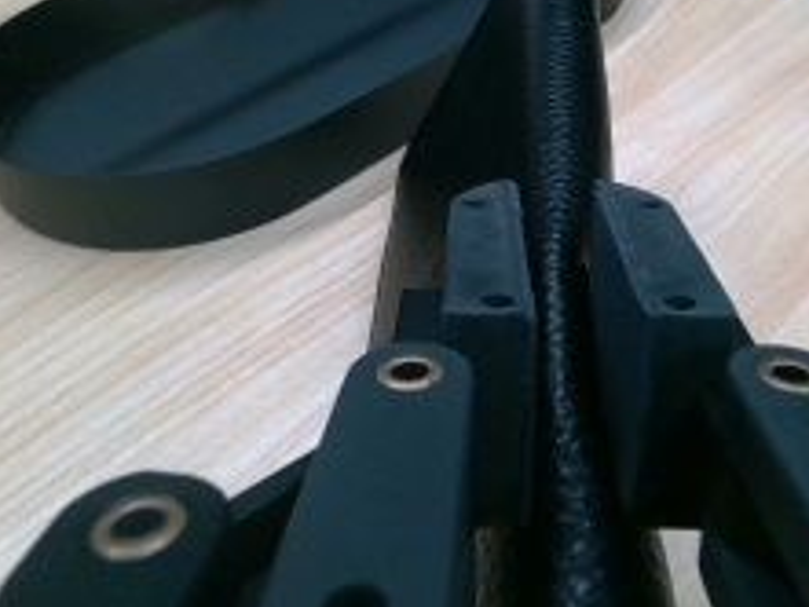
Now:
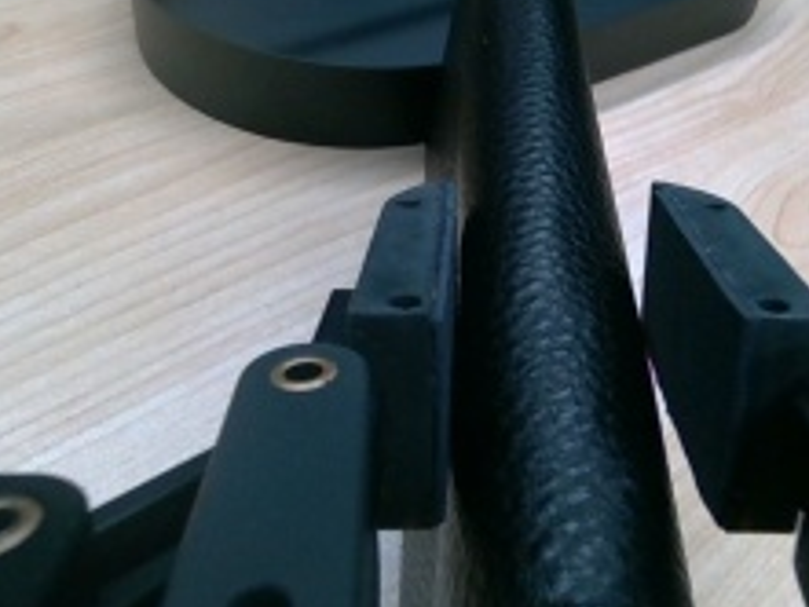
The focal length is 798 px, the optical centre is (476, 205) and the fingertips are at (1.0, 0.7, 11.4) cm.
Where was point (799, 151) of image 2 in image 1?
[662, 145]
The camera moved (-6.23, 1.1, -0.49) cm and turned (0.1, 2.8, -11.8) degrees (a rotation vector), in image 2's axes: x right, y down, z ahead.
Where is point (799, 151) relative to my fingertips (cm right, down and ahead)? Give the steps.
In image 1: (662, 145)
Lens distortion: small
Without the rotation = (662, 145) rotated by (-0.1, -2.8, 11.8) degrees = (630, 182)
Disparity in x = 630 - 799 = -169 px
Pixels from centre = 630 - 476 = 154 px
Depth = (focal length * move right - pixels from centre * move ahead) / disparity = (798 * (-6.23) - 154 * (-0.49)) / (-169) = (-4971.54 - (-75.46)) / (-169) = -4896.08 / (-169) = 29.0 cm
Right of the camera = (x - centre x) * depth / focal length = (799 - 476) * 29.0 / 798 = 11.7 cm
Down from the camera = (y - centre y) * depth / focal length = (151 - 205) * 29.0 / 798 = -2.0 cm
From the fingertips = (right, down, depth) - fingertips = (11.7, -2.0, 29.0) - (1.0, 0.7, 11.4) = (10.7, -2.7, 17.6) cm
Would the fingertips close on that exact spot? no
